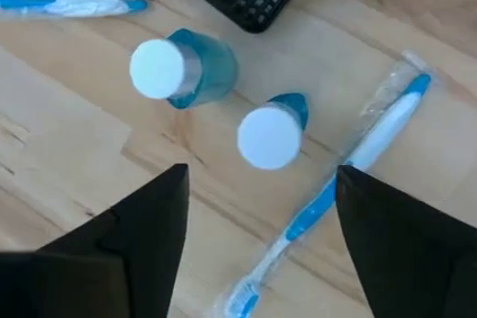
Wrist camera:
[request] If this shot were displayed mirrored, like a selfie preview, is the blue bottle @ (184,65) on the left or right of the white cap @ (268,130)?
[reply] right
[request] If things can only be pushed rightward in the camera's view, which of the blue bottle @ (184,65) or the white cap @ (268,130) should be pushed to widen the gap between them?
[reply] the white cap
